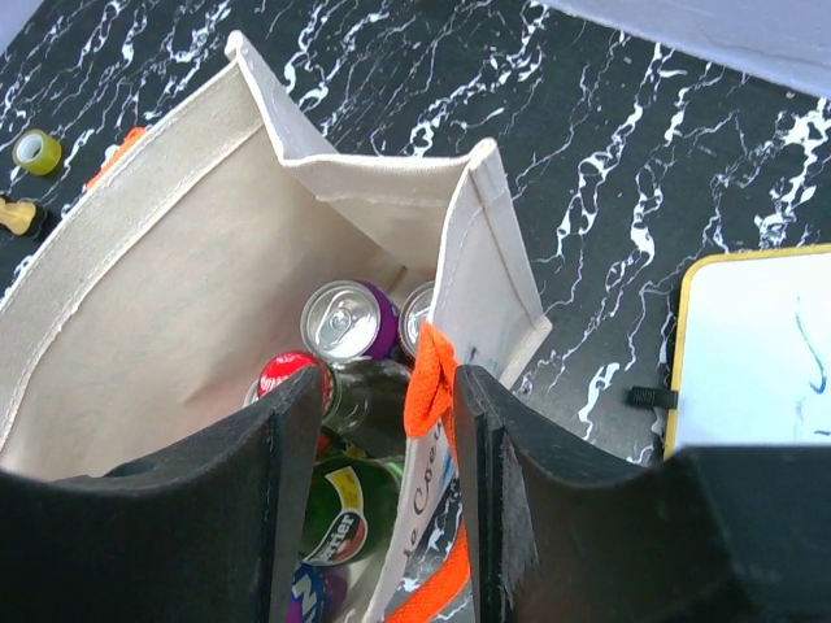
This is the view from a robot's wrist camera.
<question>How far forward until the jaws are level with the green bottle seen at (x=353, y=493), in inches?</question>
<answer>1.1 in</answer>
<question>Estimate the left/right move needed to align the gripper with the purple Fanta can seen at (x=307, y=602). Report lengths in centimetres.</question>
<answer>6.0 cm left</answer>
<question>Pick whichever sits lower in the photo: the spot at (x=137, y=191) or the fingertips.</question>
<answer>The fingertips</answer>
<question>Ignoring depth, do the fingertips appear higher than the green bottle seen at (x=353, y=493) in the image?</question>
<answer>Yes</answer>
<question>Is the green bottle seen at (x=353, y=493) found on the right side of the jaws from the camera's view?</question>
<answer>No</answer>
